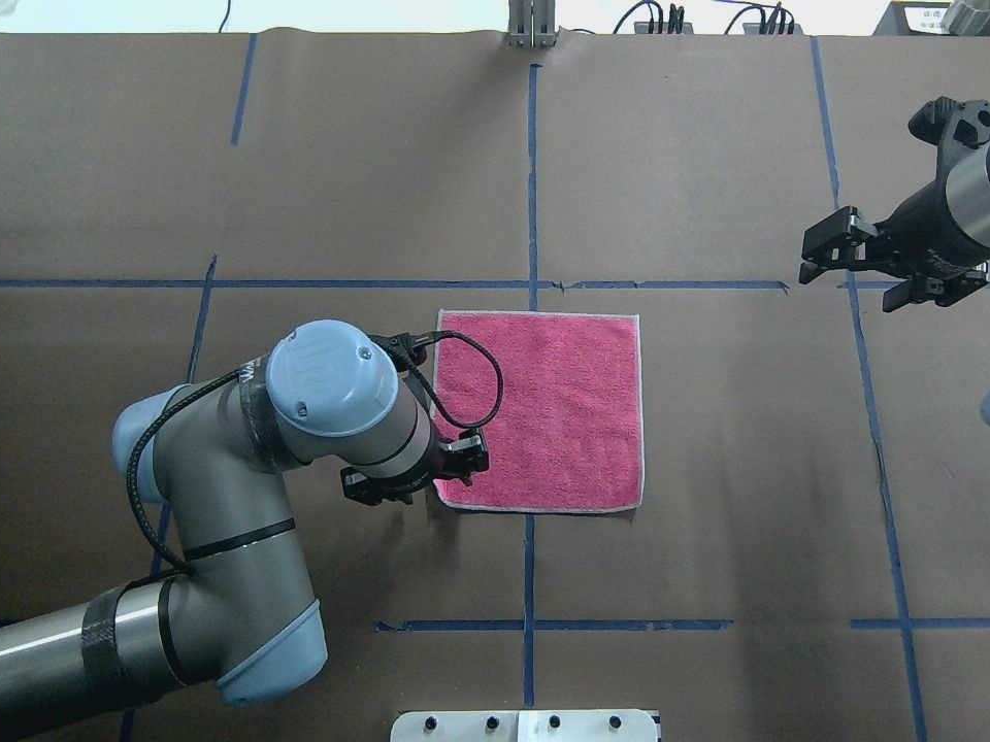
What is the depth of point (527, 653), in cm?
74.6
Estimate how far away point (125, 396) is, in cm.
84.1
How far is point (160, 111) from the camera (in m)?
0.984
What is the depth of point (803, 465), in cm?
82.1
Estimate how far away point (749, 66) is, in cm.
102.3
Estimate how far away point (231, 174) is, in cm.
94.5
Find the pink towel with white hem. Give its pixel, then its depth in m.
(564, 433), 0.829 m
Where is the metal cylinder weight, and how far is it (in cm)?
(963, 18), 107.9 cm
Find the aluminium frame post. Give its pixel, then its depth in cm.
(531, 22), 98.9 cm
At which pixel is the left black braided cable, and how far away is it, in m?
(154, 550), 0.781 m
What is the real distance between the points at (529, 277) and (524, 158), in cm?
18.3
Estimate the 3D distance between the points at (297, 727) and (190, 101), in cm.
80.9
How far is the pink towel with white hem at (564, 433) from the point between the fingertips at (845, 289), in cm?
33.5
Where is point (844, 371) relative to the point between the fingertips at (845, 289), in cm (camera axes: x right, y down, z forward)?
6.2, 8.1, 15.4
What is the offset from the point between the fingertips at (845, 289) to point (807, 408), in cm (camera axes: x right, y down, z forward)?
1.5, 12.4, 14.2
